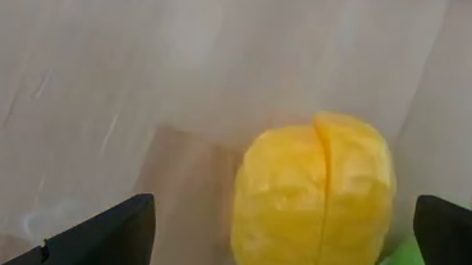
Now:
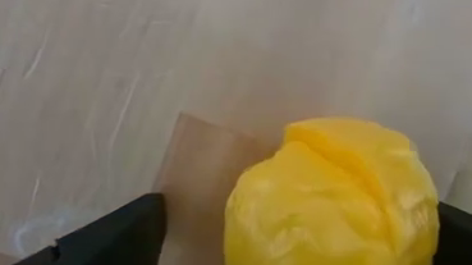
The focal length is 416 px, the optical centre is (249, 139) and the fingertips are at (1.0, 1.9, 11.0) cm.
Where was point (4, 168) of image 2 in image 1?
[16, 168]
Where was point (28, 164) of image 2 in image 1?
[36, 165]
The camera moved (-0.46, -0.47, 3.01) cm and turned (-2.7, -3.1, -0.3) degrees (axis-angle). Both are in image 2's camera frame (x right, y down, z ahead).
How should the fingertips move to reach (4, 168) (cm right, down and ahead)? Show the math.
Same point in image 1: (16, 168)
Lens distortion: small
With the camera's turn undone = (16, 168) rotated by (2.7, 3.1, 0.3) degrees = (45, 147)
Shift in x = 45 - 4 = 41 px
Pixels from centre = 45 - 249 = -204 px
Depth = (focal length · move right - pixels from centre · move ahead) / shift = (416 · (-0.46) - (-204) · 3.01) / 41 = (-191.36 - (-614.04)) / 41 = 422.68 / 41 = 10.3 cm
Right of the camera = (x - centre x) · depth / focal length = (4 - 249) · 10.3 / 416 = -6.1 cm
Down from the camera = (y - centre y) · depth / focal length = (168 - 139) · 10.3 / 416 = 0.7 cm
Offset = (right, down, depth) - fingertips = (-6.1, 0.7, 10.3) - (1.0, 1.9, 11.0) = (-7.1, -1.2, -0.7) cm
Would the fingertips close on that exact spot? no
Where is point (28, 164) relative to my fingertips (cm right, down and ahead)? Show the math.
Same point in image 1: (36, 165)
Lens distortion: small
With the camera's turn undone = (36, 165) rotated by (2.7, 3.1, 0.3) degrees = (64, 144)
Shift in x = 64 - 28 = 36 px
Pixels from centre = 64 - 249 = -185 px
Depth = (focal length · move right - pixels from centre · move ahead) / shift = (416 · (-0.46) - (-185) · 3.01) / 36 = (-191.36 - (-556.85)) / 36 = 365.49 / 36 = 10.2 cm
Right of the camera = (x - centre x) · depth / focal length = (28 - 249) · 10.2 / 416 = -5.4 cm
Down from the camera = (y - centre y) · depth / focal length = (164 - 139) · 10.2 / 416 = 0.6 cm
Offset = (right, down, depth) - fingertips = (-5.4, 0.6, 10.2) - (1.0, 1.9, 11.0) = (-6.4, -1.3, -0.8) cm
Would the fingertips close on that exact spot? no
